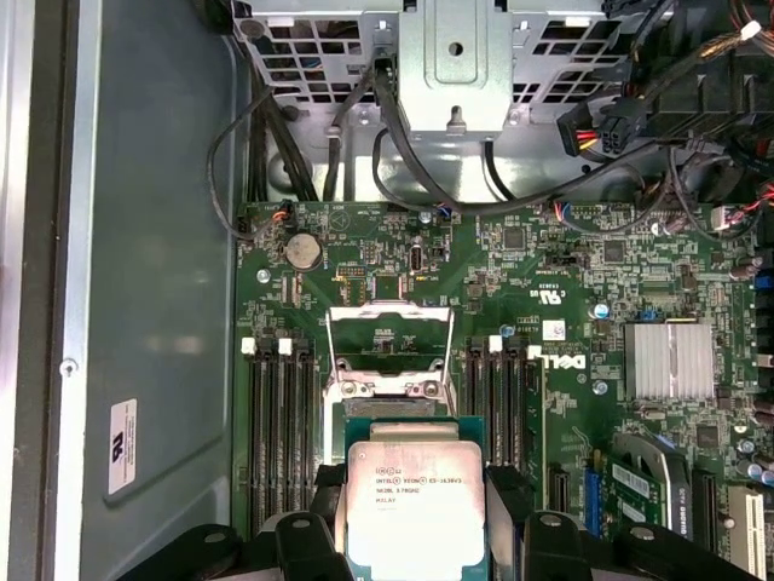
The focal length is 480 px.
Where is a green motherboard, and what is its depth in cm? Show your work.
Position in the image: (549, 301)
Endpoints: (235, 368), (756, 370)
Size in the image = √((756 - 235)² + (370 - 368)²) = 521 px
True size ≈ 30.1 cm
Depth = focal length · true size / size in the image = 480 · 30.1 / 521 = 27.7 cm
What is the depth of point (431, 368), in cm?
27.5
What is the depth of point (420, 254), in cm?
27.6
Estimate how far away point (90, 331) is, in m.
0.132
